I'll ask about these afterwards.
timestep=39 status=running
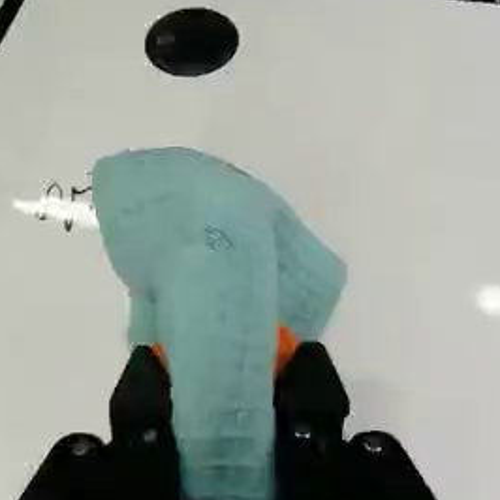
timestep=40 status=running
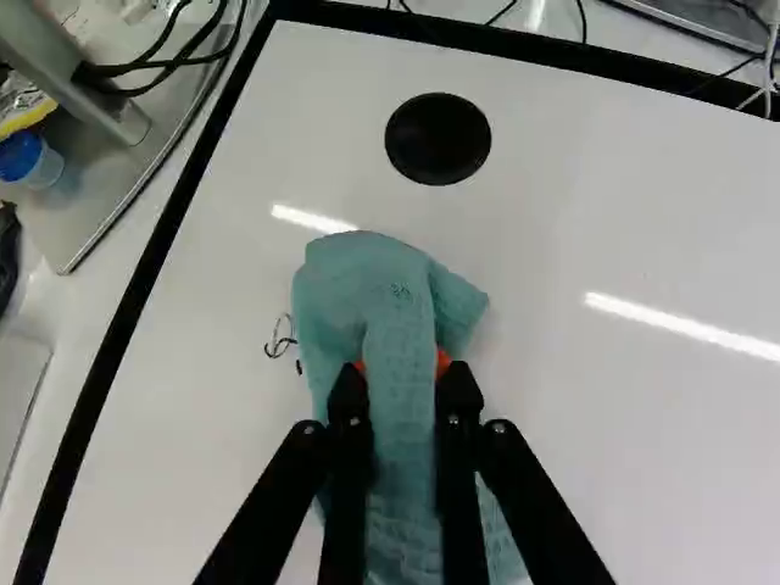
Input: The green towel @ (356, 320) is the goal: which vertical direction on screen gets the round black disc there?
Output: down
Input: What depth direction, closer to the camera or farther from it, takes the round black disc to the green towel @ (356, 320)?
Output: closer
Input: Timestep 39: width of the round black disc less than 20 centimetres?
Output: yes
